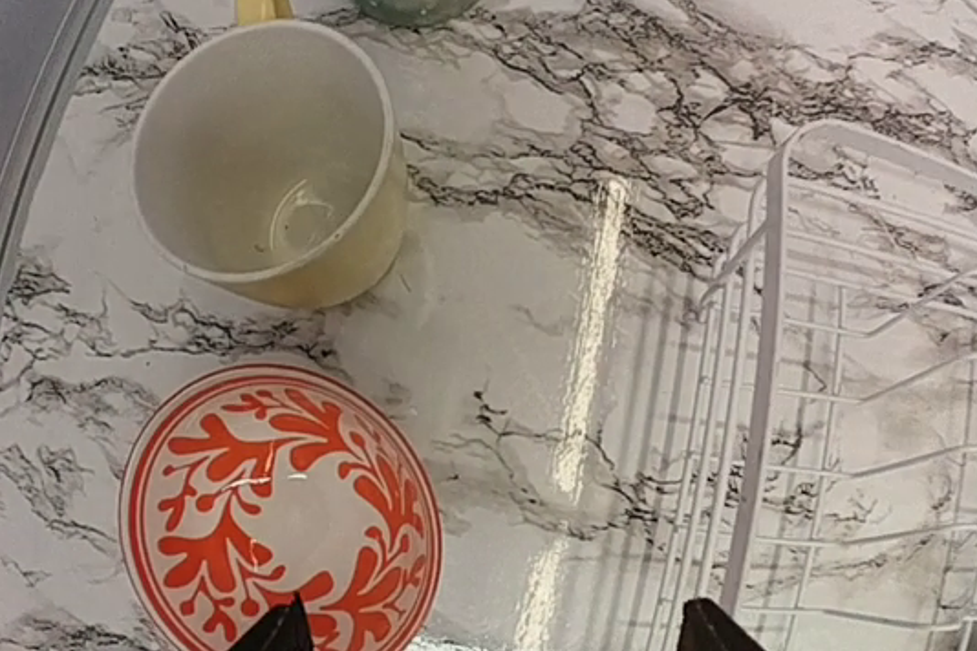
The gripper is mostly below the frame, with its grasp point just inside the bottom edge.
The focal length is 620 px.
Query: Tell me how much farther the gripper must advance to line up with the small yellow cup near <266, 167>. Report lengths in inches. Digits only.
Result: 6.7
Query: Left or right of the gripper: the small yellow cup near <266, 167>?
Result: left
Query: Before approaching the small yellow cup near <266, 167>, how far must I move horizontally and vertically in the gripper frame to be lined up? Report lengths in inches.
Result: left 3.5, then up 1.8
